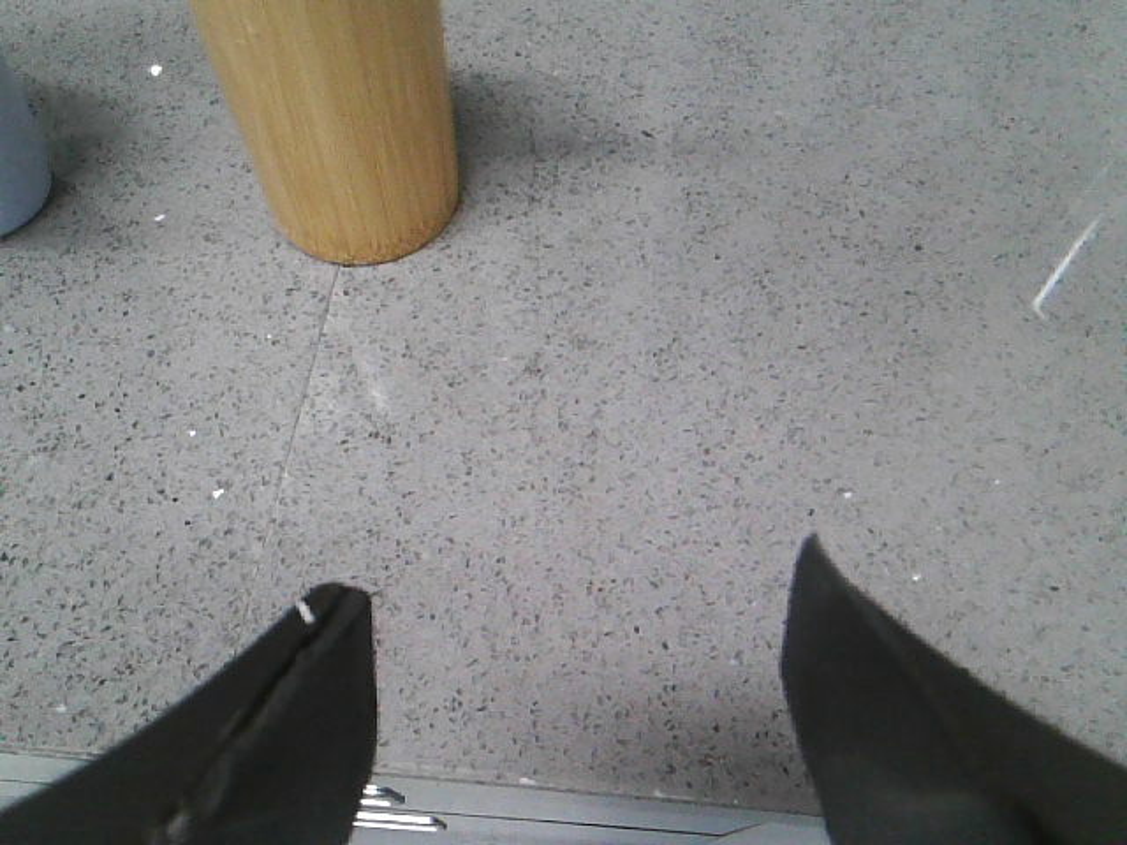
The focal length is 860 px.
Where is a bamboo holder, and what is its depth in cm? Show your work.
Position in the image: (335, 83)
Opposite edges: (243, 135), (452, 116)
Size in the image = sqrt((452 - 243)^2 + (135 - 116)^2) = 210 px
True size ≈ 7.3 cm
Depth = focal length * true size / size in the image = 860 * 7.3 / 210 = 29.9 cm
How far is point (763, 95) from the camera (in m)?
0.406
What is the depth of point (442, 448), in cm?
31.5
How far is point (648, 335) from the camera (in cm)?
33.9
